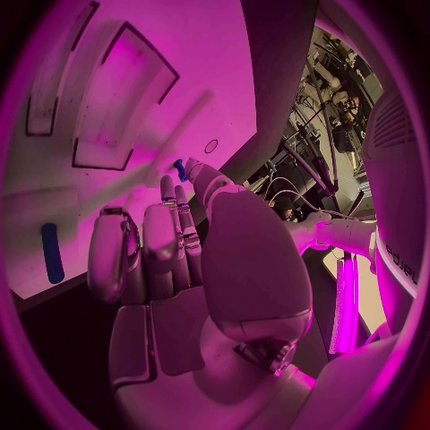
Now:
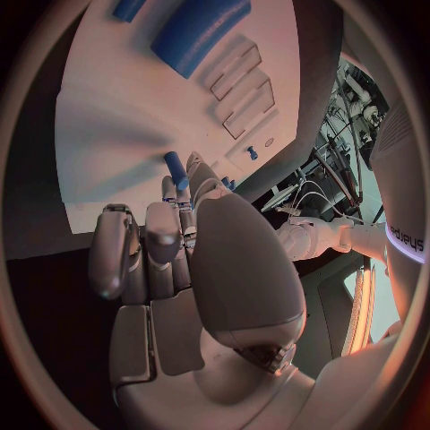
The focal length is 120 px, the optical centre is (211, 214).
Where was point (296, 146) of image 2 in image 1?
[261, 140]
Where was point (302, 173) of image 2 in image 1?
[272, 164]
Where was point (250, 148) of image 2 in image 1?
[178, 163]
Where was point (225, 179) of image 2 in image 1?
hidden
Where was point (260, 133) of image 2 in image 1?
[188, 138]
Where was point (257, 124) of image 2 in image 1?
[178, 124]
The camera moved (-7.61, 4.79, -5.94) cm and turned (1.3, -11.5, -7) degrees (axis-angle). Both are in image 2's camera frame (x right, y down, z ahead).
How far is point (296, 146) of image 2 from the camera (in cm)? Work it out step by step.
Match in image 1: (261, 140)
Lens distortion: too large to triangulate
Estimated depth ≈ 31.3 cm
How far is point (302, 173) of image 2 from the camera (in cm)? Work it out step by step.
Match in image 1: (272, 164)
Lens distortion: too large to triangulate
Estimated depth ≈ 106.0 cm
